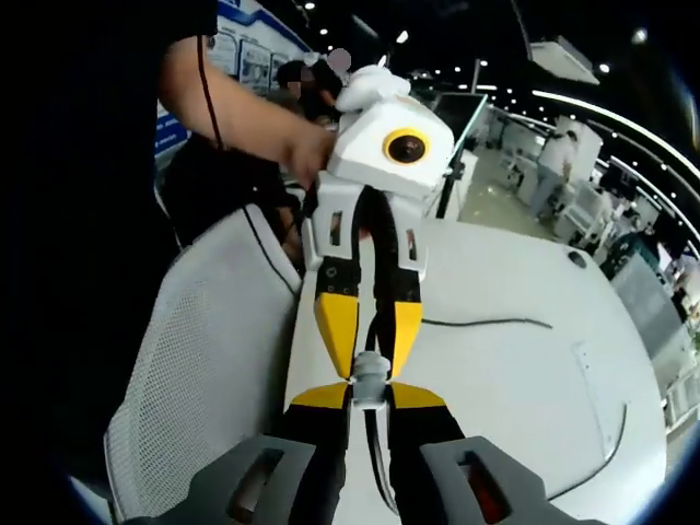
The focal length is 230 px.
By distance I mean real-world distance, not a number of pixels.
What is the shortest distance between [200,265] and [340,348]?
0.206 meters

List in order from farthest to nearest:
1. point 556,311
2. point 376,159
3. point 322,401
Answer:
point 556,311
point 376,159
point 322,401

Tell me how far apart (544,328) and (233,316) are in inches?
22.13

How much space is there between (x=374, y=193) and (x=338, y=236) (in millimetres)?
54

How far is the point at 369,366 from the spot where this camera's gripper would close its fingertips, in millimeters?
18

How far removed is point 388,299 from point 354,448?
20.0 cm

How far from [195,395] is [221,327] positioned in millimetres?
90

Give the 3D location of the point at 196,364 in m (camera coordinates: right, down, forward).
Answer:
(-0.173, 0.098, 0.184)

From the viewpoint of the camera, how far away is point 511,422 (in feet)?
0.755

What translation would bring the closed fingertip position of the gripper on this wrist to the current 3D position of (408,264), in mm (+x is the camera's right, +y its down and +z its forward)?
(27, -67, 25)

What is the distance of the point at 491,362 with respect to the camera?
1.013 feet

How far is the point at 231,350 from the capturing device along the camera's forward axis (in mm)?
237

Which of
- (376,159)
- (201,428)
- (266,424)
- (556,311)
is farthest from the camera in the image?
(556,311)

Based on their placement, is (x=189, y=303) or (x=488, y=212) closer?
(x=189, y=303)

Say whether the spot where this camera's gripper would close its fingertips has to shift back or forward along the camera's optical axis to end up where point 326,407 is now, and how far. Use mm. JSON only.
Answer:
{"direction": "back", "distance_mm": 49}

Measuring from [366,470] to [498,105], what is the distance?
6094 mm

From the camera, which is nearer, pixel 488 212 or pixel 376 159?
pixel 376 159

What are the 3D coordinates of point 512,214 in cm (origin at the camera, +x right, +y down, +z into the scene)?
(208.4, -78.0, 262.1)

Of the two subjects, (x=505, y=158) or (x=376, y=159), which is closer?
(x=376, y=159)

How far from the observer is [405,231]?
0.516 ft

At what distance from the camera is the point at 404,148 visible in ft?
0.384

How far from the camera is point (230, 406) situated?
203 millimetres

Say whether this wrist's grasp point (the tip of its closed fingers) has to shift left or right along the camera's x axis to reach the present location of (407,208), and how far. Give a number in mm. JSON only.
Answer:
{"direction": "right", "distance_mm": 30}

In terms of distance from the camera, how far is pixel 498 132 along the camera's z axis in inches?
151.49

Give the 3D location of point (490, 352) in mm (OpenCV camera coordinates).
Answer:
(215, 134, 323)

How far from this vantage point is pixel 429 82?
3334 mm

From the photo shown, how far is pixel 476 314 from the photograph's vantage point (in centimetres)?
38.2
